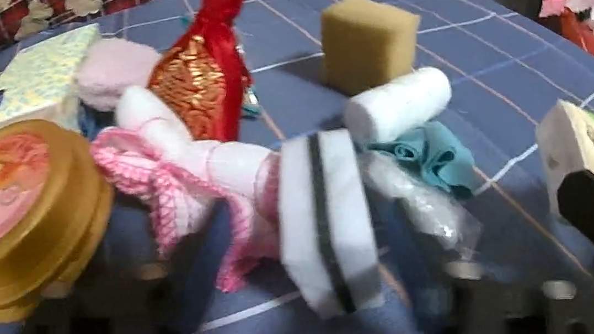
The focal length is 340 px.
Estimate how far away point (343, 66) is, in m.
0.24
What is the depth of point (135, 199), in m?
0.16
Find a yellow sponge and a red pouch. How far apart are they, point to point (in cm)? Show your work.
Yellow sponge: at (368, 40), depth ≈ 21.0 cm
Red pouch: at (202, 77), depth ≈ 17.0 cm
Difference across the image ≈ 9.8 cm
Depth difference = 21.0 - 17.0 = 4.0 cm
Distance = sqrt(difference across the image^2 + depth difference^2) = sqrt(9.8^2 + 4.0^2) = 10.6 cm
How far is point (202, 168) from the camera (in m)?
0.13
